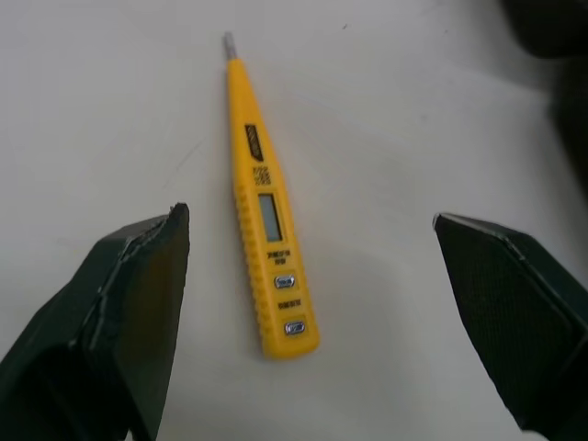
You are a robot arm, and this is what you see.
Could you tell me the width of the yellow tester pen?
0.8 in
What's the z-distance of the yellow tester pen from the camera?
5.5 in
